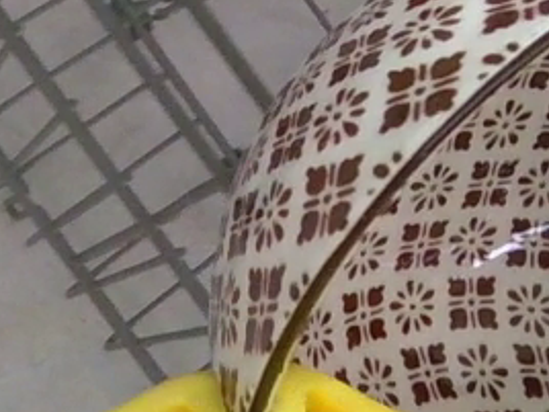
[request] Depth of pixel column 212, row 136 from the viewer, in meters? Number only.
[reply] 0.460
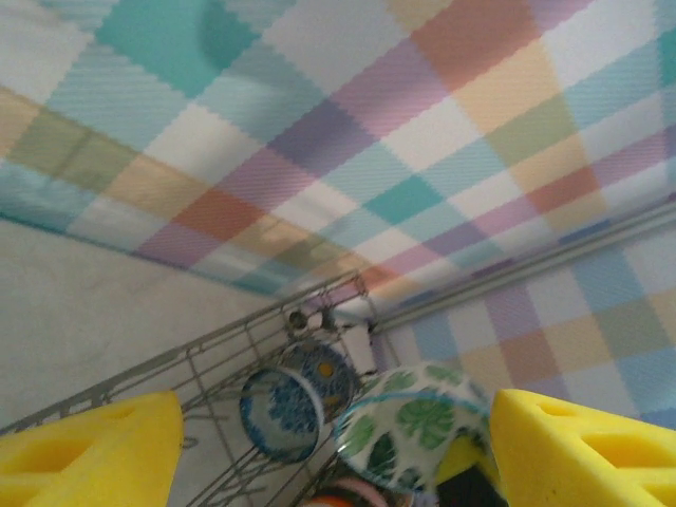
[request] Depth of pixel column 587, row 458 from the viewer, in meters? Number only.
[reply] 0.061
